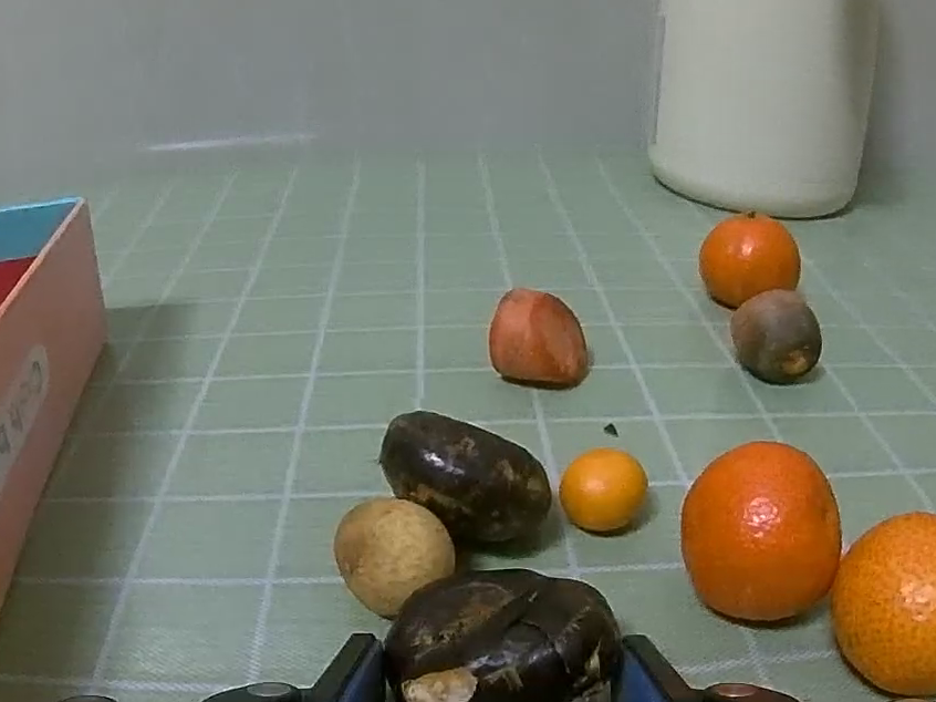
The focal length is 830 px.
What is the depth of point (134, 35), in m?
0.466
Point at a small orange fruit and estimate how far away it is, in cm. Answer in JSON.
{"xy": [916, 591], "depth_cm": 14.9}
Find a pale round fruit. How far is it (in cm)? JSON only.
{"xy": [393, 547], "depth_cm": 17.2}
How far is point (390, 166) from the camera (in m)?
0.489
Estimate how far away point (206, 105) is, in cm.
49.8
